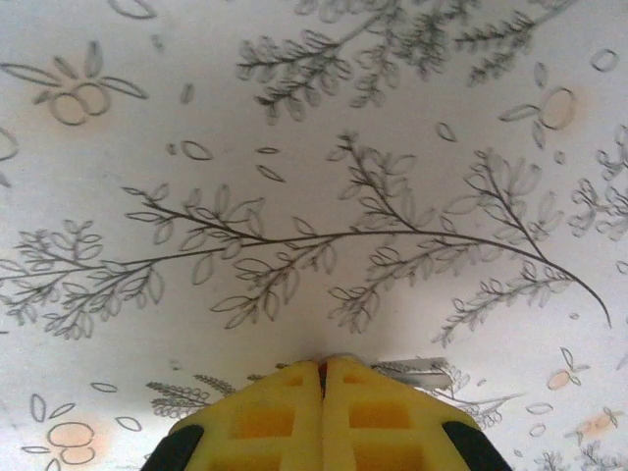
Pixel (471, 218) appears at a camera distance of 9.0 centimetres.
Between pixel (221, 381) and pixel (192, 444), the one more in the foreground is pixel (192, 444).
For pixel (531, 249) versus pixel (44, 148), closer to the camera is pixel (44, 148).
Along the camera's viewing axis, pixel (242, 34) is 6.3 centimetres out.
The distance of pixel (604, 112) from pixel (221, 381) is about 11.0 centimetres.
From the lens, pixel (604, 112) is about 8.9 centimetres away.
